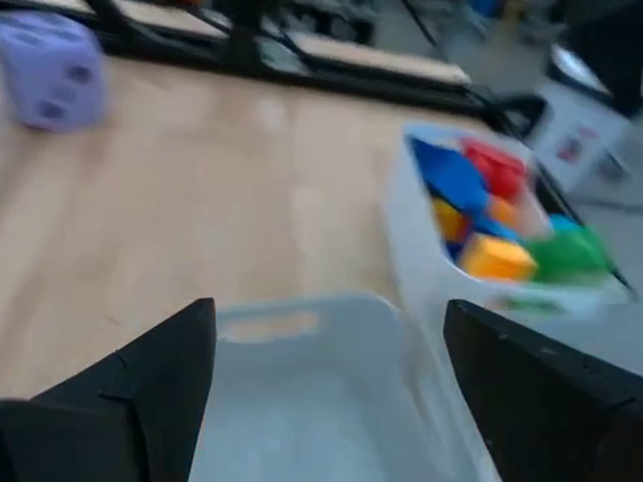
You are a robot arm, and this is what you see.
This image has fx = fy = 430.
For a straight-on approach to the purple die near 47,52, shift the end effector 0.222 meters to the left and 0.079 meters up.
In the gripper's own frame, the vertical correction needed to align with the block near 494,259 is 0.052 meters down.
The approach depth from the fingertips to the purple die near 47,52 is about 0.304 meters.
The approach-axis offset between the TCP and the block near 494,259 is 0.163 meters.
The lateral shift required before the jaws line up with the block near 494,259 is 0.120 meters to the right.
